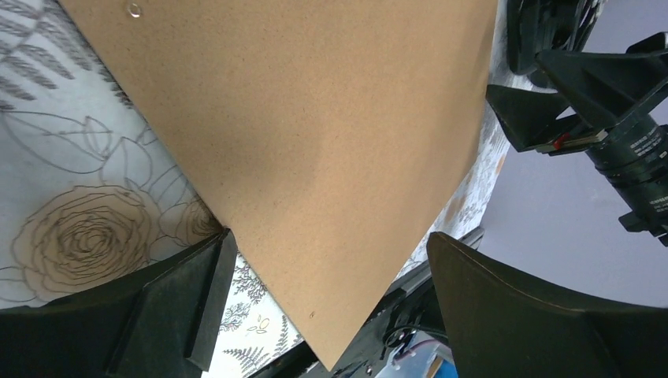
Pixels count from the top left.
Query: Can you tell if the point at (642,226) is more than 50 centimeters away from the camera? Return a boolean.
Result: false
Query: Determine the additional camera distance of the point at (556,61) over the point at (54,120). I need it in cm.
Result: about 18.2 centimeters
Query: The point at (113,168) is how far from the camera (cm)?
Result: about 10.4 centimeters
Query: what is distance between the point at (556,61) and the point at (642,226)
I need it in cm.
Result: about 19.6 centimeters
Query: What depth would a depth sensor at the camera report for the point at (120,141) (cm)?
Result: about 10.3 centimeters
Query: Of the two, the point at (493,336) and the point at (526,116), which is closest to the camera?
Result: the point at (493,336)
